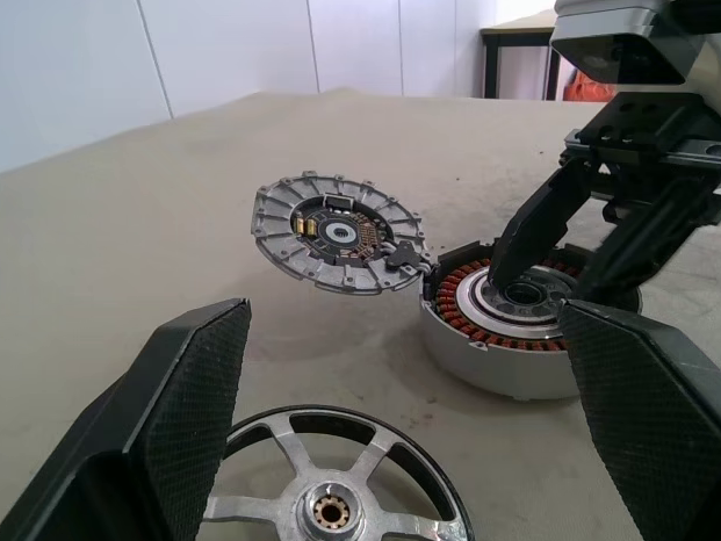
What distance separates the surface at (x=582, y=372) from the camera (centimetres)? 9.2 centimetres
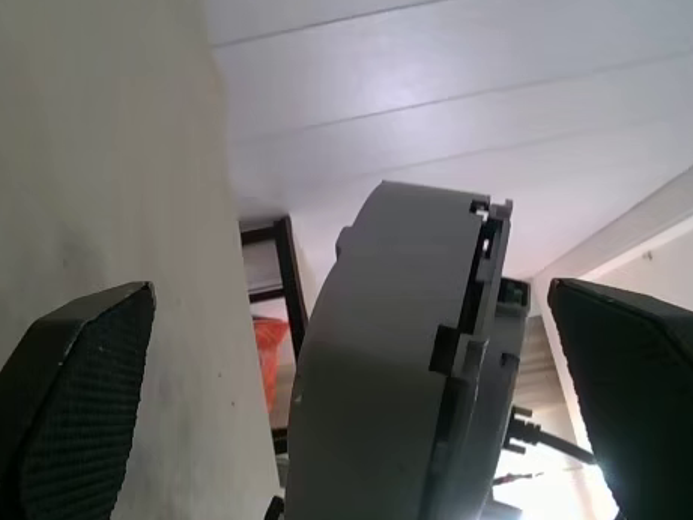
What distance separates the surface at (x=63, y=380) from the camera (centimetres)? 6.6 centimetres
